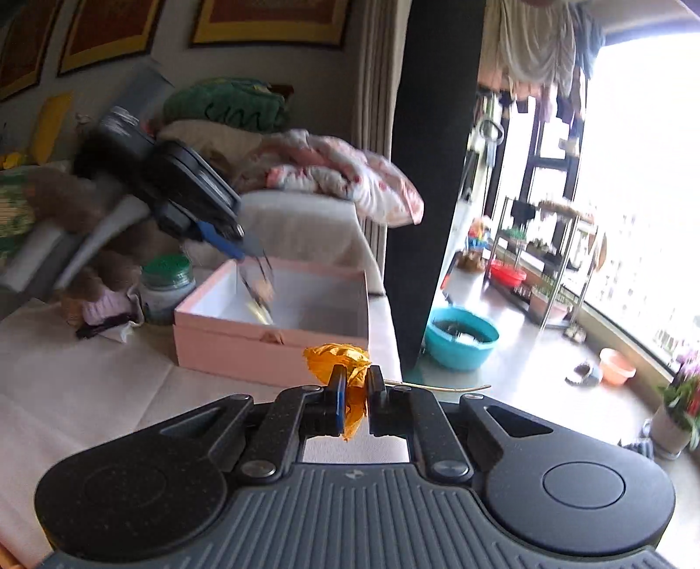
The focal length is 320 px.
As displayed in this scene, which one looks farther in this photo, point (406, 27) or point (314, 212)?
point (406, 27)

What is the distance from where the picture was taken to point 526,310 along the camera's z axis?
2111 mm

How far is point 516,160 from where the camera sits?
2.93 m

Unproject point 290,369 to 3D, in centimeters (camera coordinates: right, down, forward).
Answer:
(-6.0, 7.2, 31.0)

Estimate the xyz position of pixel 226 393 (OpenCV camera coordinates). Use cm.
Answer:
(-12.4, 9.6, 29.6)

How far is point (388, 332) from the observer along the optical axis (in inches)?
18.43

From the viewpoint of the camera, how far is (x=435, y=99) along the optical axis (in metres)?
0.92

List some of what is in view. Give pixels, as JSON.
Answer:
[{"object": "crumpled orange fabric flower", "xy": [339, 361]}, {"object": "thin pale stem", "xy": [442, 388]}]

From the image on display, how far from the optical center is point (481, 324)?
1.48m

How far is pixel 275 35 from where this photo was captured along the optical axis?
1.03m

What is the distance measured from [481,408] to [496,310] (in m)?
2.22

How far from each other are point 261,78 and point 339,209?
3.267ft

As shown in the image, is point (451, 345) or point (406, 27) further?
point (451, 345)

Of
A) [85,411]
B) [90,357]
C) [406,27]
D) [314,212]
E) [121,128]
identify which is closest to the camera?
[121,128]

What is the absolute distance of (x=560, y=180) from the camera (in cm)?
226.4

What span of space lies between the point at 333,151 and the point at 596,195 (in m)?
2.27

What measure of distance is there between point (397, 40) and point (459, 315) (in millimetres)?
1235

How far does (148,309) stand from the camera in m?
0.34
